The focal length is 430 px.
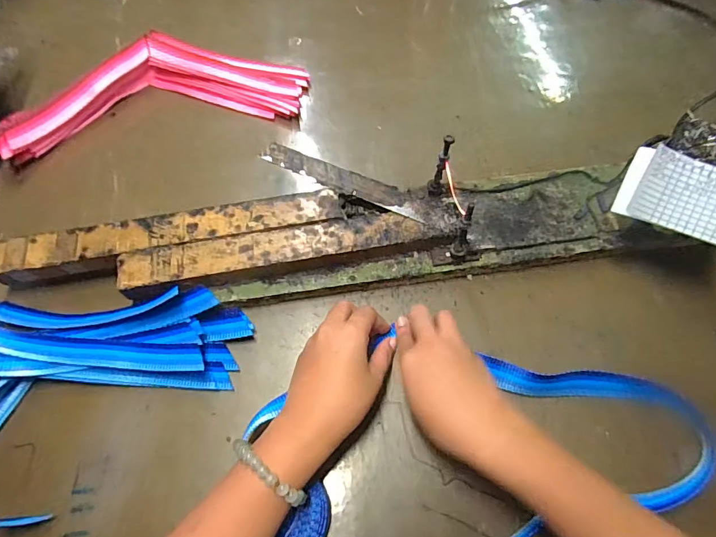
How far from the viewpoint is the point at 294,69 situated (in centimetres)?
57.7

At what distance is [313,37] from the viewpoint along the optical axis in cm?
63.0

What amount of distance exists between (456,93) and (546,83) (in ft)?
0.467

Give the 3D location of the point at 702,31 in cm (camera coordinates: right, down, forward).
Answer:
(51.8, -35.6, 62.2)

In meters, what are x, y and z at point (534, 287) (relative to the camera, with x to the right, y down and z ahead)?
(0.181, 0.019, 0.431)

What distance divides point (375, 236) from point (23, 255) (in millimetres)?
324

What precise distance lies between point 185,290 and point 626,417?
0.411m

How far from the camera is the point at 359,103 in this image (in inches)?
21.83

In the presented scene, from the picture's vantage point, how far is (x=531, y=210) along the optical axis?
454 millimetres

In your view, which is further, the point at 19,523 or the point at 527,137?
the point at 527,137

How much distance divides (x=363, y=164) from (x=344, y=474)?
33.1 cm

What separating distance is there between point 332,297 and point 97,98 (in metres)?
0.397

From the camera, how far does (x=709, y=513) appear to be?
1.179ft

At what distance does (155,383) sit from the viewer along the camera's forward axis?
0.384m

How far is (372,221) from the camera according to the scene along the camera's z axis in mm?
422

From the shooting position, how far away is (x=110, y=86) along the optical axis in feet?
1.796

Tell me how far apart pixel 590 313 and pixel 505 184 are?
16.2 centimetres

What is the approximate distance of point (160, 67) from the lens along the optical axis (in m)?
0.558

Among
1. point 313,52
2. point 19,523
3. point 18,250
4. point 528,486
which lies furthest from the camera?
point 313,52

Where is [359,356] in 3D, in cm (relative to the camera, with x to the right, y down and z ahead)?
(0.2, 6.8, 33.2)

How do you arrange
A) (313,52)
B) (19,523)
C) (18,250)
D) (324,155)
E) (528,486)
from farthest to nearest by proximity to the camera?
(313,52) → (324,155) → (18,250) → (19,523) → (528,486)

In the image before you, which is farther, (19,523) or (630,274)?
(630,274)

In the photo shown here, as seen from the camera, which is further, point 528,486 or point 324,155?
point 324,155
